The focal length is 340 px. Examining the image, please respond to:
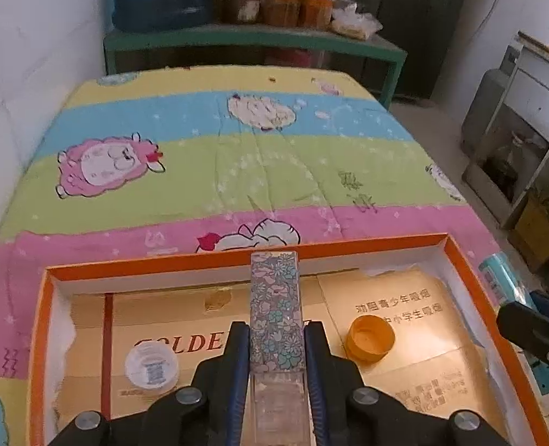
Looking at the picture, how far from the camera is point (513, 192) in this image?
116.2cm

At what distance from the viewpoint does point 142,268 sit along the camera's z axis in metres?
0.20

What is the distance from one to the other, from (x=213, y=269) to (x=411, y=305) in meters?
0.14

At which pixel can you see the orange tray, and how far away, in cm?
(472, 287), 21.9 cm

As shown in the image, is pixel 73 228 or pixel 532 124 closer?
pixel 73 228

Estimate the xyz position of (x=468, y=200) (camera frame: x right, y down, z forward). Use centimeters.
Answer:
(84.7, -10.9, 128.2)

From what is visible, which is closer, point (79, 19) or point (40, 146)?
point (40, 146)

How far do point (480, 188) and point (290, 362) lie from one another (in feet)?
4.96

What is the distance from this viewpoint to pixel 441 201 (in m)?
0.34

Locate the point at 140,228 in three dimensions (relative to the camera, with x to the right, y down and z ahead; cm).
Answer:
(-10.7, 0.3, 25.3)

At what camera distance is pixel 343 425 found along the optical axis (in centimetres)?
6.7

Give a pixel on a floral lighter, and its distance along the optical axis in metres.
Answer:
[276, 306], 0.120 metres

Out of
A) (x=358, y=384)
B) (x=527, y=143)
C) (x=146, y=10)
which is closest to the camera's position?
(x=358, y=384)

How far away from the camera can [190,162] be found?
12.67 inches

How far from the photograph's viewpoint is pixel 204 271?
210 mm

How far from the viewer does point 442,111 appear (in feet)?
6.51

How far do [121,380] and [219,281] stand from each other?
9.2 centimetres

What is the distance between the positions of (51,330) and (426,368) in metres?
0.24

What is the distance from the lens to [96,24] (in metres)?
0.56
